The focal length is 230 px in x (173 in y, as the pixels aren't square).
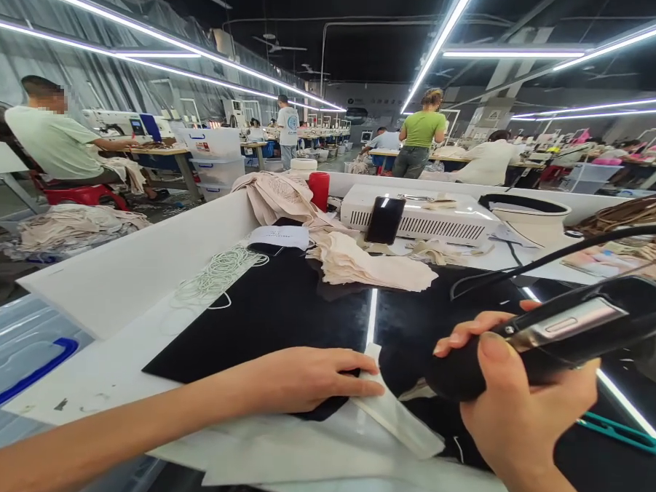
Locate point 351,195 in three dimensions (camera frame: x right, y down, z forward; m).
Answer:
(0.065, -0.190, 0.655)

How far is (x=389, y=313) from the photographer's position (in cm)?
105.1

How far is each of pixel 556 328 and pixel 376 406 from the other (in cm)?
21.6

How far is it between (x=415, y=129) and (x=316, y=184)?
2165mm

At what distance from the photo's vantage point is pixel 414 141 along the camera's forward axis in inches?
90.02

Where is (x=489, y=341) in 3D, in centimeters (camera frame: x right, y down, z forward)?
(10.1, 7.9, 14.2)

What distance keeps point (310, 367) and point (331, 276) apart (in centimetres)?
21.2

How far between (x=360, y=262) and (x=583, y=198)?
897 mm

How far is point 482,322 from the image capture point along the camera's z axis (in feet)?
0.565

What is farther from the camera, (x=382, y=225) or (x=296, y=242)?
(x=382, y=225)

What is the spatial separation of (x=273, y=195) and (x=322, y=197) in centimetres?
20.3

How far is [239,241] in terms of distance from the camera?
557 mm

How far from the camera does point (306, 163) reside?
0.749 m

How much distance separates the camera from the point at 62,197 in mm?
1710

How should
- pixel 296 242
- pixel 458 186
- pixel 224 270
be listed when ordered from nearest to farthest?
pixel 224 270, pixel 296 242, pixel 458 186

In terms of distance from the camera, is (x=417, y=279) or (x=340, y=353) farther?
(x=417, y=279)

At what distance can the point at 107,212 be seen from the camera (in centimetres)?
128.9

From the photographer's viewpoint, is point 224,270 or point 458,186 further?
point 458,186

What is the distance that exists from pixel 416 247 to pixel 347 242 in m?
0.220

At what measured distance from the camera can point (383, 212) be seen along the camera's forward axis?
578 millimetres

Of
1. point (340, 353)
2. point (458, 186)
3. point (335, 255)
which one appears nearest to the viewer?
point (340, 353)

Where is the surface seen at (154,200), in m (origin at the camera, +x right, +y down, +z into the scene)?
(-1.888, -0.651, 2.408)

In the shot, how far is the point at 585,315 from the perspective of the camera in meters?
0.120
